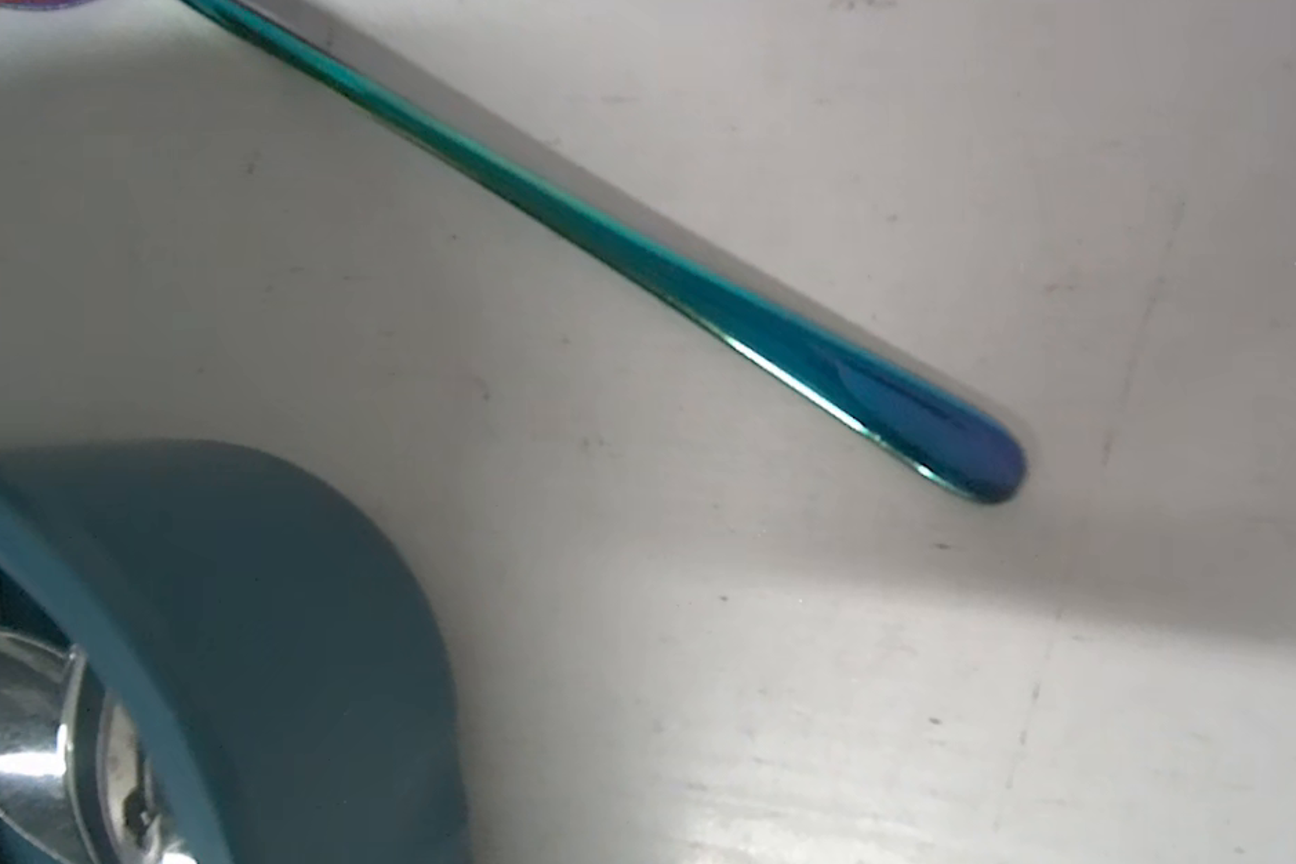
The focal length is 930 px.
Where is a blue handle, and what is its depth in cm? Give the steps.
Position in the image: (899, 409)
Edge pixels: (187, 6), (1020, 482)
Size in pixels = √((1020 - 187)² + (482 - 6)²) = 959 px
Actual size ≈ 14.1 cm
Depth = focal length · actual size / size in pixels = 930 · 14.1 / 959 = 13.7 cm
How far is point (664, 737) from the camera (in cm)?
15.0
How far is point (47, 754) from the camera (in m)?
0.14
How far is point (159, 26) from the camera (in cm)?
14.4
